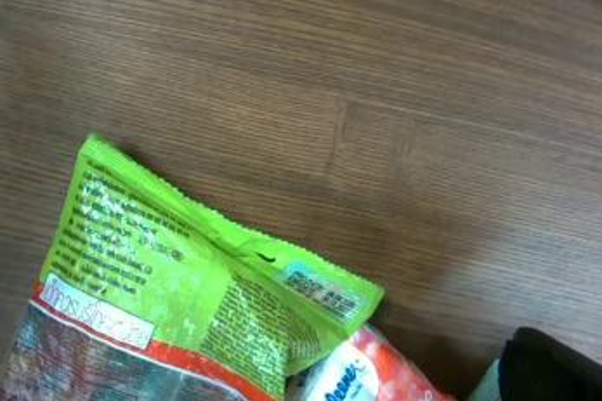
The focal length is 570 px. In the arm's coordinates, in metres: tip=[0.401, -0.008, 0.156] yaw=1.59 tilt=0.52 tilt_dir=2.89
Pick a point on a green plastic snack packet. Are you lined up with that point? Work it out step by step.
Green plastic snack packet: at (189, 308)
Where the gripper would land: (171, 260)
Error right in the image ≈ 0.007 m
Error up in the image ≈ -0.019 m
Image right, in the arm's axes = (cos(yaw), sin(yaw)) = (cos(1.59), sin(1.59)) = (-0.019, 1.000)
Image up, in the arm's axes = (-sin(yaw), cos(yaw)) = (-1.000, -0.019)
Move = error right * image right + error up * image up = 0.007 * (-0.019, 1.000) + (-0.019) * (-1.000, -0.019) = (0.019, 0.007) m
New position = tip + move = (0.401, -0.008) + (0.019, 0.007) = (0.420, -0.001) m
Length of the move = sqrt(0.019^2 + 0.007^2) = 0.02025 m
Lined up (within 0.02 m)? 0.02025 >= 0.02, so no
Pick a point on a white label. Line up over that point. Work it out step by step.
White label: at (339, 396)
Where the gripper would land: (171, 260)
Error right in the image ≈ 0.074 m
Error up in the image ≈ -0.061 m
Image right, in the arm's axes = (cos(yaw), sin(yaw)) = (cos(1.59), sin(1.59)) = (-0.019, 1.000)
Image up, in the arm's axes = (-sin(yaw), cos(yaw)) = (-1.000, -0.019)
Move = error right * image right + error up * image up = 0.074 * (-0.019, 1.000) + (-0.061) * (-1.000, -0.019) = (0.060, 0.075) m
New position = tip + move = (0.401, -0.008) + (0.060, 0.075) = (0.461, 0.067) m
Length of the move = sqrt(0.060^2 + 0.075^2) = 0.096 m
Lined up to begin with (within 0.02 m)? 0.096 >= 0.02, so no
